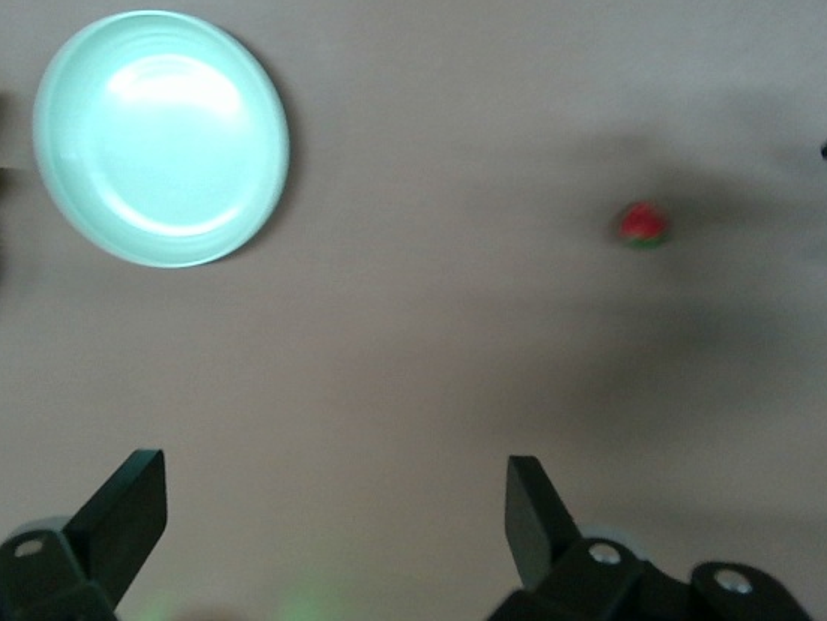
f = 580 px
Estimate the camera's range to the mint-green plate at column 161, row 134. Depth: 18.6 in.
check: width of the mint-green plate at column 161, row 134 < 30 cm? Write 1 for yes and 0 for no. 1
